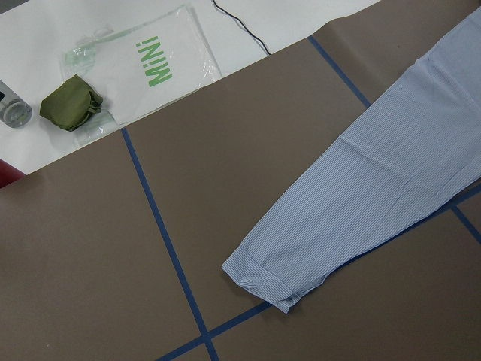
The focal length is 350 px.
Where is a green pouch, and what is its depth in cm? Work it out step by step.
Position in the image: (71, 105)
Edges: (52, 121), (91, 88)
Size in the image = √((91 - 52)² + (121 - 88)²) = 51 px
True size ≈ 11.3 cm
Distance = focal length · true size / size in the image = 350 · 11.3 / 51 = 77.5 cm
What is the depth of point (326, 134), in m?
0.586
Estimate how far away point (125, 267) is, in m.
0.542
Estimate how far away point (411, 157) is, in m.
0.547
